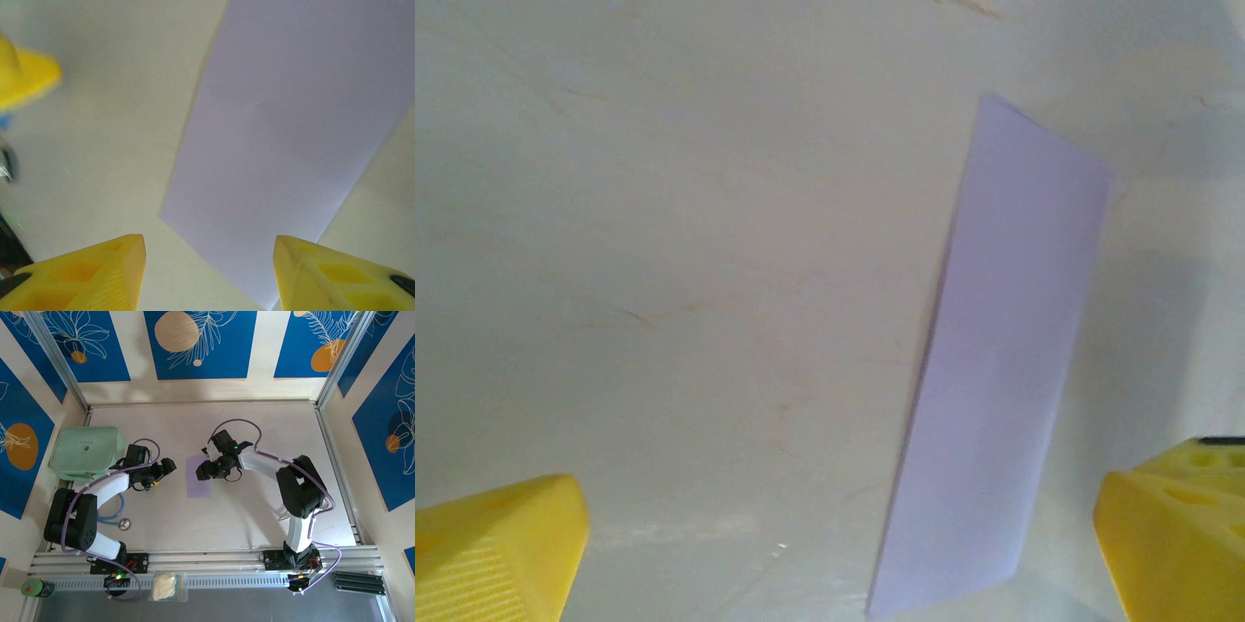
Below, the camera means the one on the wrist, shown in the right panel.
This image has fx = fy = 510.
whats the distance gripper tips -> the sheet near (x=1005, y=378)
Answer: The gap is 142 millimetres.
